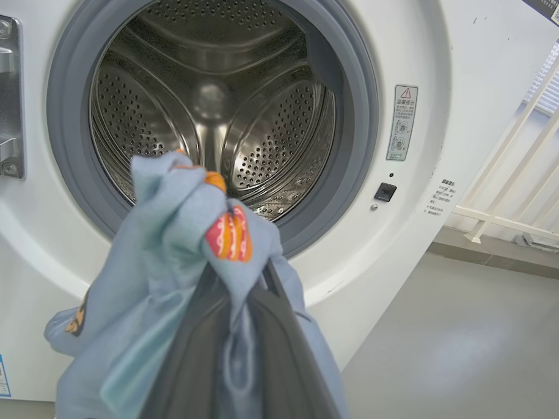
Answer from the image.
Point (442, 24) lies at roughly 10 inches from the camera.
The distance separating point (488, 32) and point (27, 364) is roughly 26 inches.
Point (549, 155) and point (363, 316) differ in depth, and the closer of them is point (363, 316).
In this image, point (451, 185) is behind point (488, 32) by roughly 3 inches.
